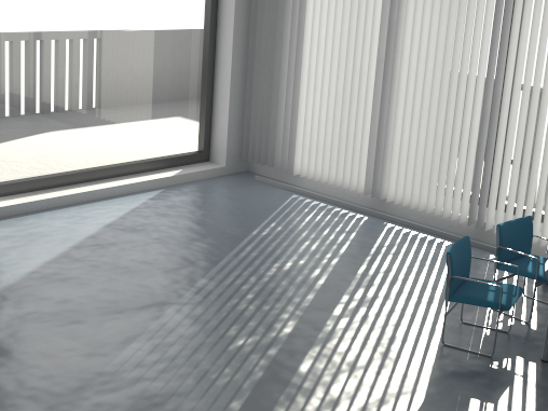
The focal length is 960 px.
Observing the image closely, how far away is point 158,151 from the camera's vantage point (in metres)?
10.9

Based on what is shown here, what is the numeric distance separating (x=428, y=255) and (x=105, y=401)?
395 cm

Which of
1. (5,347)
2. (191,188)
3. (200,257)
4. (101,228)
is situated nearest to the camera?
(5,347)

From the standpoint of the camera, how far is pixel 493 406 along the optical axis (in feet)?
19.9

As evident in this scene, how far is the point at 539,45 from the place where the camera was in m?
8.51

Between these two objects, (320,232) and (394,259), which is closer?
(394,259)

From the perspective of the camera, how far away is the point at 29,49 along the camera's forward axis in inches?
368

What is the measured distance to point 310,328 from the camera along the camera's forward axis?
7.10m

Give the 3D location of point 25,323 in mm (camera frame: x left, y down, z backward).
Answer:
(1727, 821, -6921)

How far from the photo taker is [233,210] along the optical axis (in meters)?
9.87

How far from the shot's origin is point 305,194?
10.6 m

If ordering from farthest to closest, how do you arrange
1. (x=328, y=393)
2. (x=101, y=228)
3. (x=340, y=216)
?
(x=340, y=216) > (x=101, y=228) > (x=328, y=393)

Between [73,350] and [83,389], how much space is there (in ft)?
1.90

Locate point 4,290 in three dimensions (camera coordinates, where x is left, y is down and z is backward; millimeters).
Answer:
(2015, 641, -7473)

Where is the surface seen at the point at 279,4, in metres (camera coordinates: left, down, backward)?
(-0.07, -2.21, -10.54)

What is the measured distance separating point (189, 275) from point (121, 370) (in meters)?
1.81

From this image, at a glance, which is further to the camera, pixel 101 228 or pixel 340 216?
pixel 340 216

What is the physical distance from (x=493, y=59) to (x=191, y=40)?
11.7 ft

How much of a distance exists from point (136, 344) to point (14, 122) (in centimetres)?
359

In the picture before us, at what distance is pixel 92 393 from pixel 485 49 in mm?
5070

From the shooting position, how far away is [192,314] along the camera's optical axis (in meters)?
7.23

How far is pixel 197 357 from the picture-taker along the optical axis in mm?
6530

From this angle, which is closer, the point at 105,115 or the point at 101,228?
the point at 101,228
